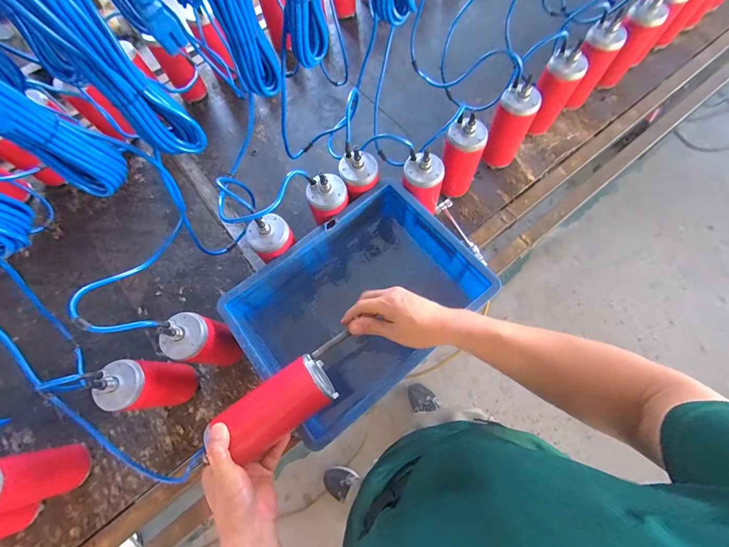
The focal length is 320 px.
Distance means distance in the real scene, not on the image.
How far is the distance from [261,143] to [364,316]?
61.3cm

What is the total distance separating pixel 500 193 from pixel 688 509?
659 millimetres

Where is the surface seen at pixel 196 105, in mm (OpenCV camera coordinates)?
(-453, -455, 871)

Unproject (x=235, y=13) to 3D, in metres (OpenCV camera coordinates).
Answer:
(-0.149, -0.300, 0.372)

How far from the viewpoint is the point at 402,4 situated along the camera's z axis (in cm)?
49.7

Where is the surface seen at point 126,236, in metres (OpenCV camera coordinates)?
(-0.568, -0.089, 0.770)

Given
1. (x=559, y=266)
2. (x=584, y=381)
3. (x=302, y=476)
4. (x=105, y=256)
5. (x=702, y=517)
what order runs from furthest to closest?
(x=559, y=266) > (x=302, y=476) > (x=105, y=256) > (x=584, y=381) > (x=702, y=517)

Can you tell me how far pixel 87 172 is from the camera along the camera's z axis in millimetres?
387

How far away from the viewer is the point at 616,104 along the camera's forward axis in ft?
2.645

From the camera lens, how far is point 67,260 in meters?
0.755

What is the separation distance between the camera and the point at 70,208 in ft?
2.561

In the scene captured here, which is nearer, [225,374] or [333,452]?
[225,374]

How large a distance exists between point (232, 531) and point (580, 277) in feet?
5.134

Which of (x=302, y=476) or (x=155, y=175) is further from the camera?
(x=302, y=476)

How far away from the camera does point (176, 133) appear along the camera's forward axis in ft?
1.391

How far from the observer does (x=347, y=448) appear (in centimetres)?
127.5

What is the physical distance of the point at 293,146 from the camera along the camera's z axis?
828mm

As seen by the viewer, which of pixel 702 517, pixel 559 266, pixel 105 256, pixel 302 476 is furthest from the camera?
pixel 559 266

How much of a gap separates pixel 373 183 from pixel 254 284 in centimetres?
28.9

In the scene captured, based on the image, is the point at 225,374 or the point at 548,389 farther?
the point at 225,374

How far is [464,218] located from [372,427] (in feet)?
3.067

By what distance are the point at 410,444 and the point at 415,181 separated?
17.18 inches

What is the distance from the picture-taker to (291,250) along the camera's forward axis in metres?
0.581
